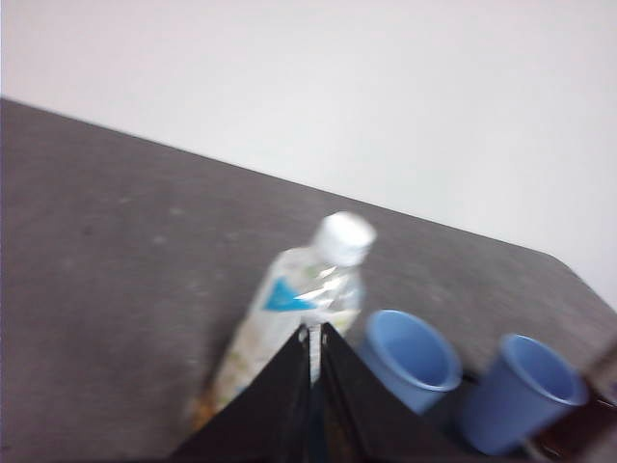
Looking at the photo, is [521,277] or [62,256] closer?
[62,256]

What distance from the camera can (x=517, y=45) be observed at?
76.0cm

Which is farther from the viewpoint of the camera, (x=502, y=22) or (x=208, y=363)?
(x=502, y=22)

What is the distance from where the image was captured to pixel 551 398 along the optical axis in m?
0.40

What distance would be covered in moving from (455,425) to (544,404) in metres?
0.10

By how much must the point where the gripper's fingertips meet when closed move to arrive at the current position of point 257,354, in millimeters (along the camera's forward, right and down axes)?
(159, -38, 49)

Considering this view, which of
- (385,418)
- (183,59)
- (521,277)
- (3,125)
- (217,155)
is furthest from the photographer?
(521,277)

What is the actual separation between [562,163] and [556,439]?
635 mm

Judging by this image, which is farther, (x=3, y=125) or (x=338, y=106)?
(x=338, y=106)

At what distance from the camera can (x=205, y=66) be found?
67.0 cm

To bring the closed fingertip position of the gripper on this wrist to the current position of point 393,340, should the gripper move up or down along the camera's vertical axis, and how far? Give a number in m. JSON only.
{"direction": "down", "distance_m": 0.071}

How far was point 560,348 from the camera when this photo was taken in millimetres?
723

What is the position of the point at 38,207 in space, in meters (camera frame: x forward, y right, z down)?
(0.478, -0.302, -0.027)

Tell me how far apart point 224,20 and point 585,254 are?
1.02 m

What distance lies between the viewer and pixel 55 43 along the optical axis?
61.5cm

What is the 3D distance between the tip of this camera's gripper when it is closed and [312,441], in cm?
30.0

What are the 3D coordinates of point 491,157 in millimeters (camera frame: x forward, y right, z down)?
(885, 353, -151)

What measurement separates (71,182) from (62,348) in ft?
0.84

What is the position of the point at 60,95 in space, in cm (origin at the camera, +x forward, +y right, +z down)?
(65.3, -37.9, -20.4)

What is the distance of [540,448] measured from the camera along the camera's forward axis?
499 millimetres

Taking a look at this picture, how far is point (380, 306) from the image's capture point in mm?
605

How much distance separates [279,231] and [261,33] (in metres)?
0.30

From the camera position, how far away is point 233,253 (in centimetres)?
55.9

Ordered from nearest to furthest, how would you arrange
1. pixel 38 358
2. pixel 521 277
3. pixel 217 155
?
1. pixel 38 358
2. pixel 217 155
3. pixel 521 277

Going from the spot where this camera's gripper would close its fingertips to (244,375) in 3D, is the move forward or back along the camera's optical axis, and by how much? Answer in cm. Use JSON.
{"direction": "forward", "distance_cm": 17.0}

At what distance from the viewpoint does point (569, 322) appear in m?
0.83

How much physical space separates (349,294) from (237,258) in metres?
0.31
